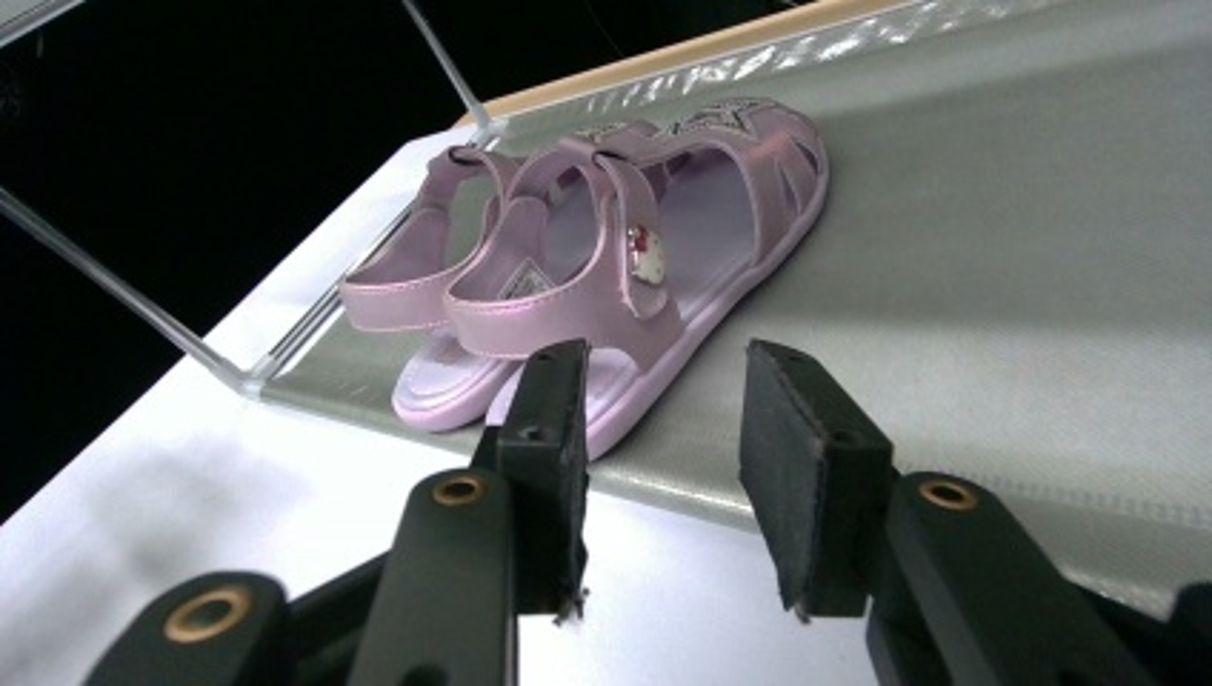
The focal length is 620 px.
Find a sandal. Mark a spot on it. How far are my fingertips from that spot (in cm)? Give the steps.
Where the fingertips would meet: pixel (654, 379), depth ≈ 11.2 cm
Sandal: pixel (678, 250), depth ≈ 24.3 cm
Ahead = object depth - fingertip depth = 24.3 - 11.2 = 13.1 cm
Right of the fingertips ≈ 2.0 cm
Down from the fingertips ≈ -4.3 cm
Total distance = √(ahead² + right² + down²) = √(13.1² + 2.0² + (-4.3)²) = 13.9 cm
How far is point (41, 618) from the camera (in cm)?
31.2
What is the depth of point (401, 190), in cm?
50.2
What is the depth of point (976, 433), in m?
0.144
